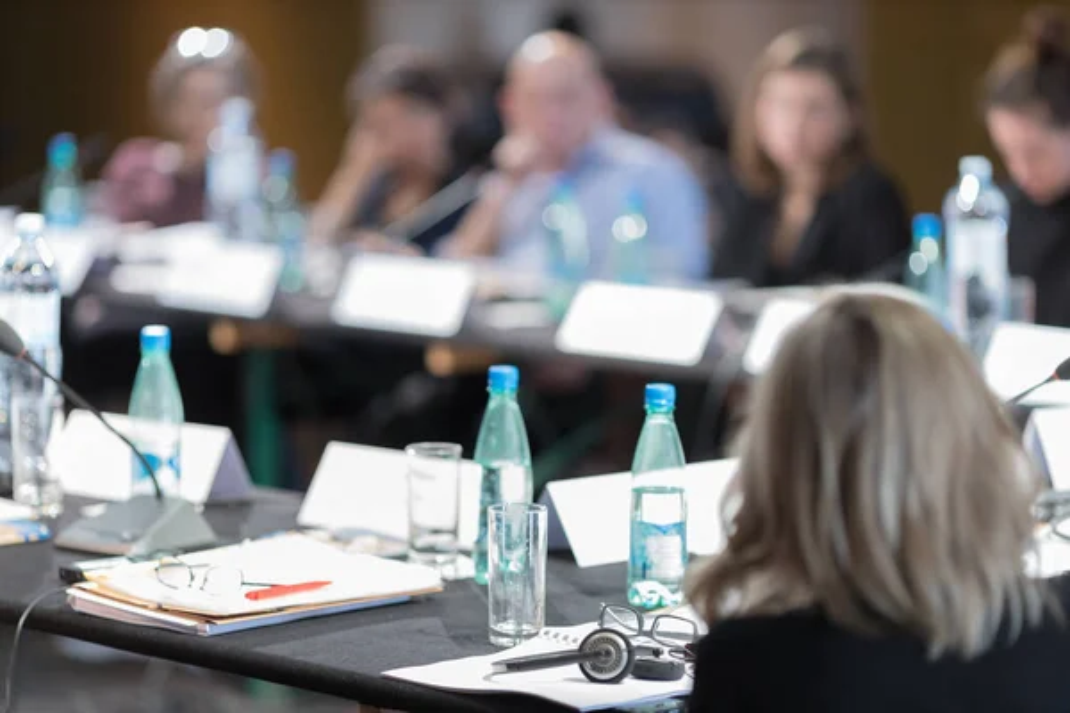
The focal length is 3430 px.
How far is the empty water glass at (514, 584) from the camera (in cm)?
342.7
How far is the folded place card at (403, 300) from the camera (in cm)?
758.1
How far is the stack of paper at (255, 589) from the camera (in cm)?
360.7
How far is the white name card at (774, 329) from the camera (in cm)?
623.1
